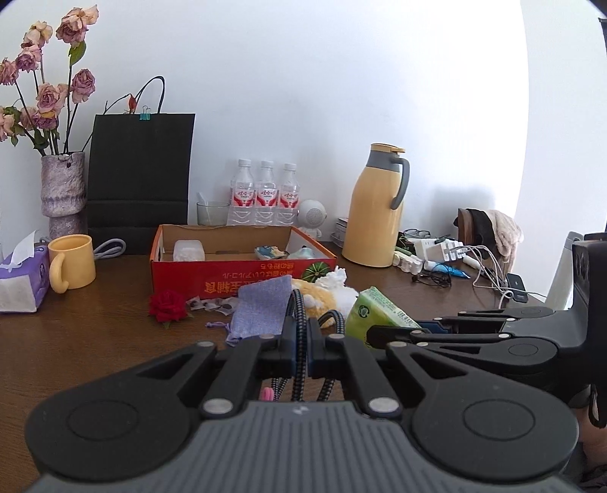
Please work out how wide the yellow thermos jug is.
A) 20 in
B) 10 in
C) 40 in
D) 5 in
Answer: D) 5 in
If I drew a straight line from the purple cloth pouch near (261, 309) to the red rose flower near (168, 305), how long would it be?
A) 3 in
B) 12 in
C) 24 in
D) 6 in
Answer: D) 6 in
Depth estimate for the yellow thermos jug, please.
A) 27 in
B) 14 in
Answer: A) 27 in
